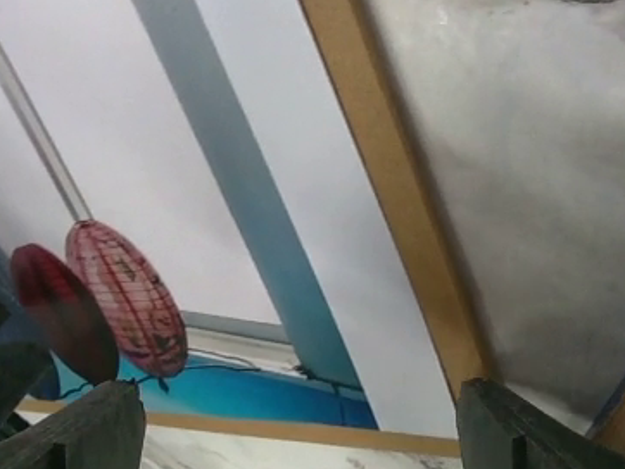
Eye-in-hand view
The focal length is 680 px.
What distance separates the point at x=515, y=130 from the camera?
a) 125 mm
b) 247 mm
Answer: a)
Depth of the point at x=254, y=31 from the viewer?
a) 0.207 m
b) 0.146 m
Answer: b)
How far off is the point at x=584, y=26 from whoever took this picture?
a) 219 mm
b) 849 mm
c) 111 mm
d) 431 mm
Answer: c)
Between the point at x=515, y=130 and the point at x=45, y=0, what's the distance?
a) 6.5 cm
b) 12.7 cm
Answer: b)
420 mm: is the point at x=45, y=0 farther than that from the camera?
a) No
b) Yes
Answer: a)
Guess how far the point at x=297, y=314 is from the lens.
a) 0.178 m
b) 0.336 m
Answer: a)
